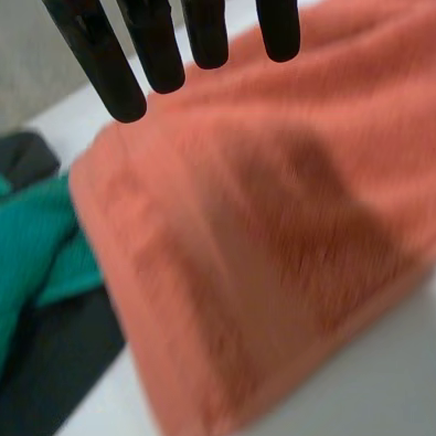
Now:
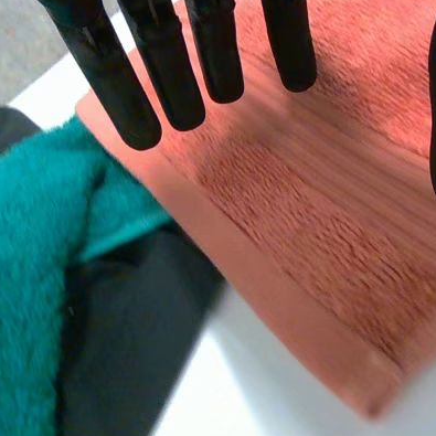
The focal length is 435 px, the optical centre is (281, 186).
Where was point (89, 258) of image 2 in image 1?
[42, 305]
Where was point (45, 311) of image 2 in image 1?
out of view
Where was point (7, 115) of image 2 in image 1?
[31, 139]
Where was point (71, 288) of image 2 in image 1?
[23, 324]
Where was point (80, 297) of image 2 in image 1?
[27, 332]
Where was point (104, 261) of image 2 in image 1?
[52, 306]
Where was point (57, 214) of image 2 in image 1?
[26, 266]
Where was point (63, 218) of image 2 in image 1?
[30, 269]
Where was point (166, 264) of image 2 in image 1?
[93, 319]
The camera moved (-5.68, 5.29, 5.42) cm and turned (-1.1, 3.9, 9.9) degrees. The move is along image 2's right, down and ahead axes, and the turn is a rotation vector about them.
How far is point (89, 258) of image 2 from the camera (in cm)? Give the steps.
Match in image 1: (42, 305)
Lens distortion: small
Without the rotation = (42, 305) rotated by (1.1, -3.9, -9.9) degrees = (28, 344)
Parallax in y = 344 − 258 = 86 px
Pixels from centre = 344 − 186 = 158 px
Depth = (focal length × move down − pixels from centre × move ahead) / parallax = (435 × 5.29 − 158 × 5.42) / 86 = (2301.15 − 856.36) / 86 = 1444.79 / 86 = 16.8 cm
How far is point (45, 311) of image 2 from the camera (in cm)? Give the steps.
Match in image 1: out of view, so can't triangulate
Depth ≈ 14.7 cm
